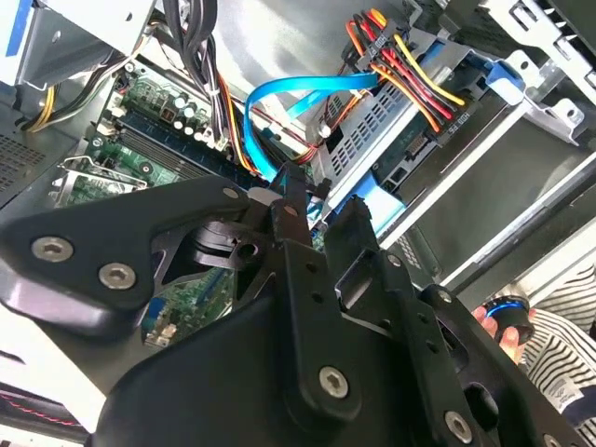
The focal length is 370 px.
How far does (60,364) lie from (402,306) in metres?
0.07

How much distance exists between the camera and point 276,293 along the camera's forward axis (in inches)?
3.37

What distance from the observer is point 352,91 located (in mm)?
238

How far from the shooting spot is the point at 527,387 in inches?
3.52

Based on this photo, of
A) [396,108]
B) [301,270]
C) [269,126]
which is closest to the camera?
[301,270]

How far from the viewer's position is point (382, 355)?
8.3 centimetres

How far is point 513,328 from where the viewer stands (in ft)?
1.39

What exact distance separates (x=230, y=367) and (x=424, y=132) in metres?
0.15

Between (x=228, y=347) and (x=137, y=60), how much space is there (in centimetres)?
27.6

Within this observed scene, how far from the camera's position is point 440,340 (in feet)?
0.28

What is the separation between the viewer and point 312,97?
0.25 m

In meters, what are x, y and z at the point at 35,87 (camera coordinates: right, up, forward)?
(-0.111, 0.058, 0.156)

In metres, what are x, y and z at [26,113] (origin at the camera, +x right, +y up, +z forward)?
(-0.220, 0.089, 0.298)

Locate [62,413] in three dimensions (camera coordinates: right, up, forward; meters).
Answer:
(-0.176, -0.145, 0.275)

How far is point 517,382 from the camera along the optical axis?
0.293 feet

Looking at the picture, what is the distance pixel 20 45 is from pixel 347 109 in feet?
0.57

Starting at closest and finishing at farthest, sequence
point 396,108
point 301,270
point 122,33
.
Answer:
point 301,270 < point 122,33 < point 396,108

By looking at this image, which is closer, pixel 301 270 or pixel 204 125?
pixel 301 270

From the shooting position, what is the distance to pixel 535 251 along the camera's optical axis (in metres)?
0.19

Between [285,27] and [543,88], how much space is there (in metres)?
0.19

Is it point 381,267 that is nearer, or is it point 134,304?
point 134,304

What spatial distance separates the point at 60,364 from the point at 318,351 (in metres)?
0.04

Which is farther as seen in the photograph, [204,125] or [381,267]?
[204,125]
